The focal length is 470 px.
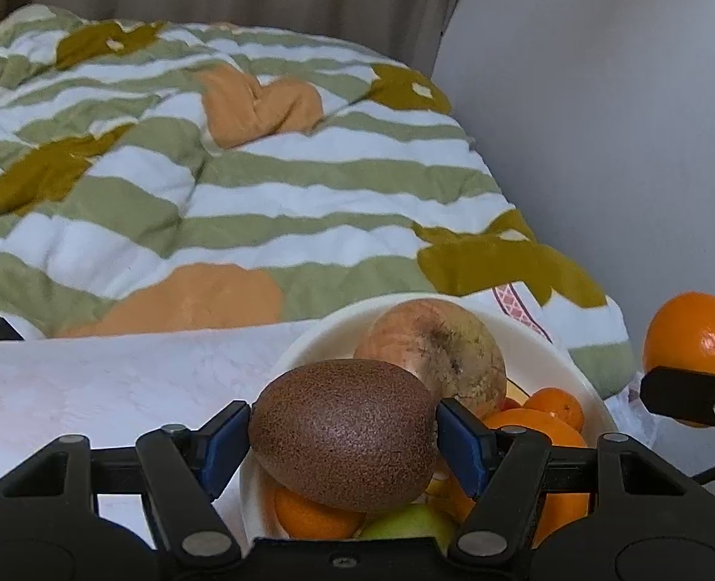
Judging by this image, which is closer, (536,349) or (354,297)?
(536,349)

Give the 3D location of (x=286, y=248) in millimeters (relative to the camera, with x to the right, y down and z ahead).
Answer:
(-78, -47, 511)

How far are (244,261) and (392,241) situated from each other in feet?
0.540

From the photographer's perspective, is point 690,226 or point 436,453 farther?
point 690,226

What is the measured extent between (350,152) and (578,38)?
1.609ft

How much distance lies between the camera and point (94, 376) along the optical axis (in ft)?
0.681

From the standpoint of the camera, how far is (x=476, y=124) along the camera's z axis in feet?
3.387

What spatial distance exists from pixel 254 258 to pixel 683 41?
0.702m

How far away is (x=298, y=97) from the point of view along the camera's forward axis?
73.0 cm

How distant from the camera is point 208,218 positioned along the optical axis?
56.3 centimetres

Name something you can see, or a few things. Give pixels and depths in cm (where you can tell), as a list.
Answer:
- striped quilt (195, 193): 58.5 cm
- blemished apple (433, 353): 18.3 cm
- pale cloth (64, 387): 19.6 cm
- small mandarin (555, 409)
- brown kiwi (345, 434): 13.3 cm
- white fruit bowl (565, 362): 24.8 cm

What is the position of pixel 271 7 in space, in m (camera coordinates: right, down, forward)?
(-0.224, -0.756, 1.070)

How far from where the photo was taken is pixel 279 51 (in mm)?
911

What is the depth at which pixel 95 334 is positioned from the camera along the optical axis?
0.398 metres

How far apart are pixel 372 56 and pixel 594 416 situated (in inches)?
39.95

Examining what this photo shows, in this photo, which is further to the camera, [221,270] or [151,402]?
[221,270]

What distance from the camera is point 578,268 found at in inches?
19.92

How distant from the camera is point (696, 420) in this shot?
0.435 feet
